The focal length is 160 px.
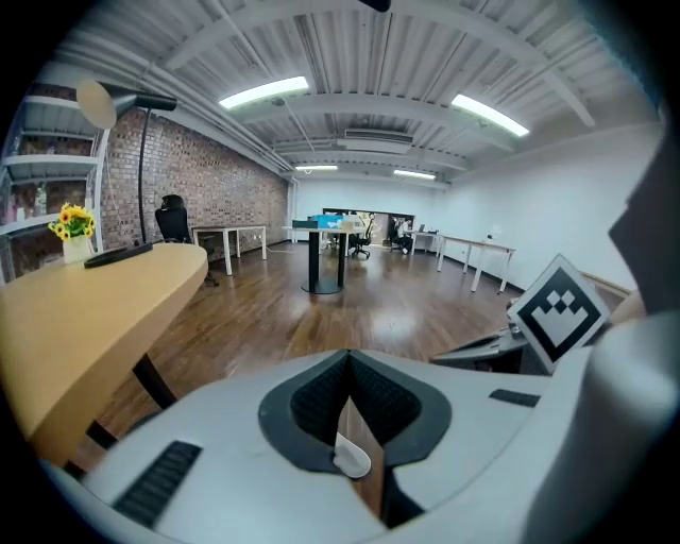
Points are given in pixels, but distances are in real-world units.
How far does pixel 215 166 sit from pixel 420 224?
20.444 ft

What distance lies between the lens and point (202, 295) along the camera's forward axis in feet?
4.904

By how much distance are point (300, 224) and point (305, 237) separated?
456.8 cm

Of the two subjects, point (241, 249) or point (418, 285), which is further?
point (241, 249)

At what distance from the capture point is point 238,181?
3.016 metres

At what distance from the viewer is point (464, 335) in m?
1.141

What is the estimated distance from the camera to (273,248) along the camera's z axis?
14.989ft

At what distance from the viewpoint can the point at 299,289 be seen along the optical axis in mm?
1935

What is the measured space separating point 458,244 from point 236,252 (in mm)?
6015

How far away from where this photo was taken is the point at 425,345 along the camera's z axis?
105.5cm

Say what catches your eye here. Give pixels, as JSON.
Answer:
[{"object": "slipper", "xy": [351, 459]}]

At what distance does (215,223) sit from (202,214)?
0.358m

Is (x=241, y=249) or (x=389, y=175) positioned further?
(x=389, y=175)

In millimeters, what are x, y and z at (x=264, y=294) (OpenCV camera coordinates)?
(-892, 323, 1712)

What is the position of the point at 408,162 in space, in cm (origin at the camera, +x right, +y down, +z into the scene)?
(208.8, -330.8, 435.1)

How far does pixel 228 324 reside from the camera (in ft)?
3.697

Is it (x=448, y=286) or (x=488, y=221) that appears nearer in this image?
(x=448, y=286)

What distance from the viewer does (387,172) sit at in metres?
4.831
